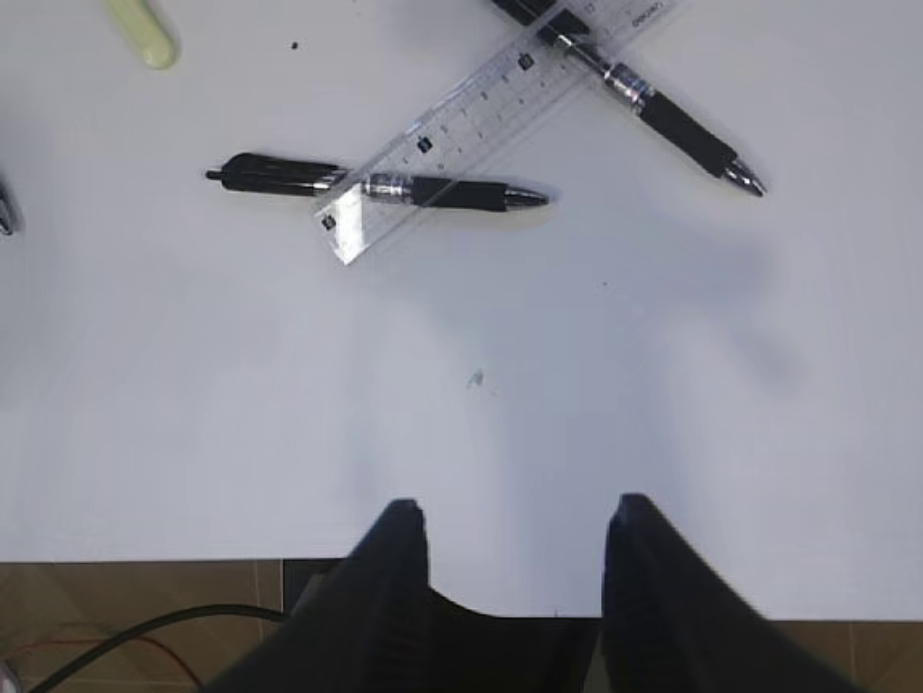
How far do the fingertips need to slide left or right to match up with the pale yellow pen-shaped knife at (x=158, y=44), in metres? I'd say 0.145 metres to the left.
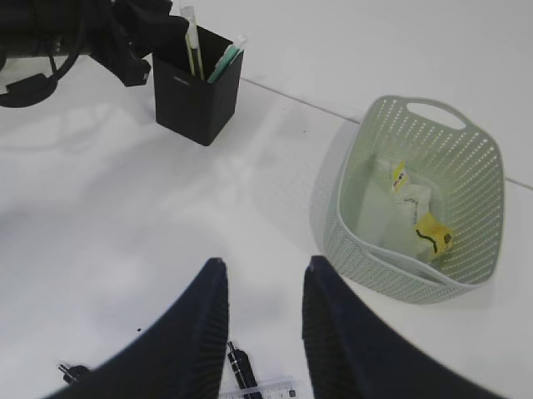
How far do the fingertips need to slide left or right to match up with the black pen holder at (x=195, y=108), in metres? I'd say 0.070 metres to the left.
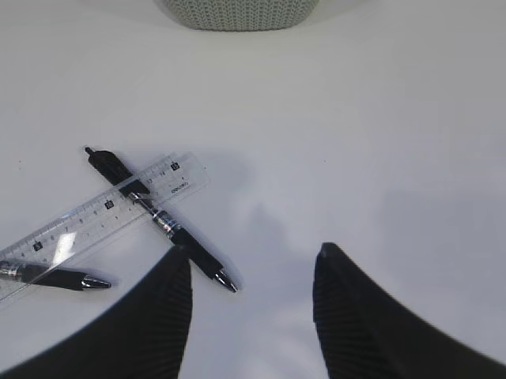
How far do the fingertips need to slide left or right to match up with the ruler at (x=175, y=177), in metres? I'd say 0.050 metres to the left.
